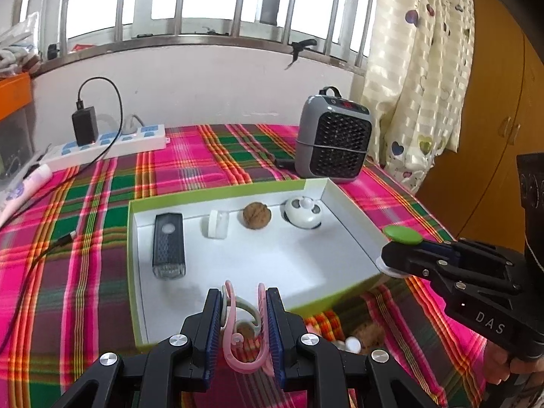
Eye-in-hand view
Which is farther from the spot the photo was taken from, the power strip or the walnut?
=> the power strip
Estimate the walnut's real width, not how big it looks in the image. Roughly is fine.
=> about 32 mm
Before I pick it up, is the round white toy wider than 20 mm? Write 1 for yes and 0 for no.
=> 1
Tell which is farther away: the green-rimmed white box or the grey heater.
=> the grey heater
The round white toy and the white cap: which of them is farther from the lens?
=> the round white toy
